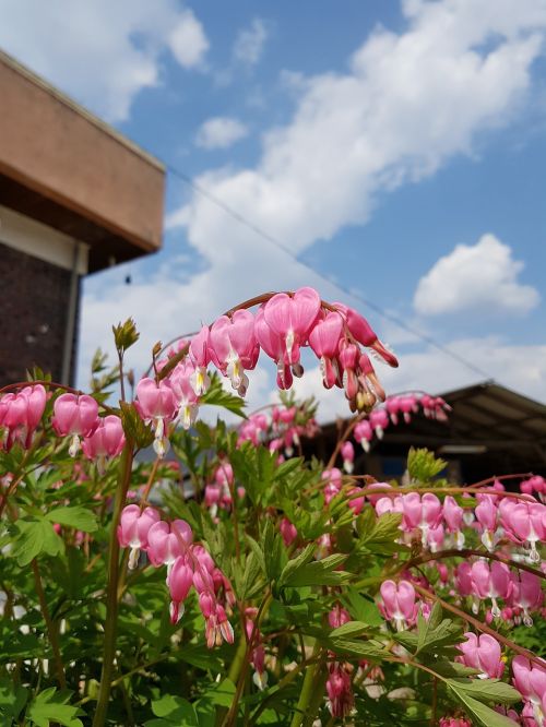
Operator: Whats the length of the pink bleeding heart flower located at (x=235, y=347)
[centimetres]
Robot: 3.0 centimeters
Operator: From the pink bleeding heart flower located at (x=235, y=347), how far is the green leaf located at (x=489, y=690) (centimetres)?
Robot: 14.7 centimeters
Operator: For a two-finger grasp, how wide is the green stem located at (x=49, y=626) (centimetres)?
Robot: 0.3 centimeters
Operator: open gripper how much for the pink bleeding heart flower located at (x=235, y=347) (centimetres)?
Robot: 1.7 centimeters
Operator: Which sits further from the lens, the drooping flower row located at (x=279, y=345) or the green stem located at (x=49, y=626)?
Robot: the green stem
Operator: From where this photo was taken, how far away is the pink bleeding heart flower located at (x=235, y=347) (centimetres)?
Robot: 34.7 centimeters
